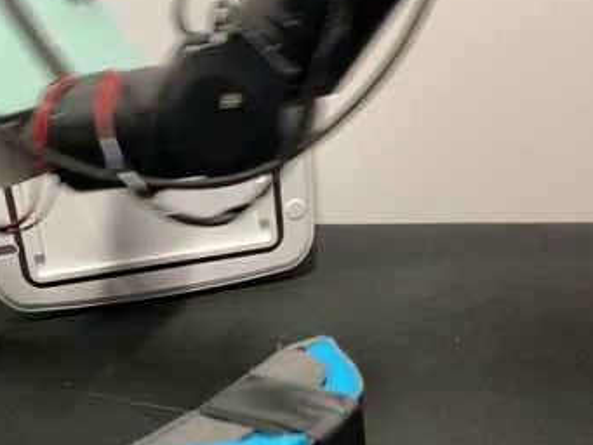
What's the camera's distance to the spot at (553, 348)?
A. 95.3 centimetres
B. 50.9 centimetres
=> B.
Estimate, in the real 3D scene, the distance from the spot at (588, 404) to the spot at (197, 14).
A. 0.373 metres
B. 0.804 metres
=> A.
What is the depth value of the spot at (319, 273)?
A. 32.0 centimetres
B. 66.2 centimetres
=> B.
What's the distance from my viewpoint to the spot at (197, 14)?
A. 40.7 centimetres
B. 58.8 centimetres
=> B.
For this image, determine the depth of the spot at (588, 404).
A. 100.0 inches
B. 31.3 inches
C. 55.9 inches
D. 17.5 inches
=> D.
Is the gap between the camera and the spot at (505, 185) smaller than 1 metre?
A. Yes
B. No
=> A.
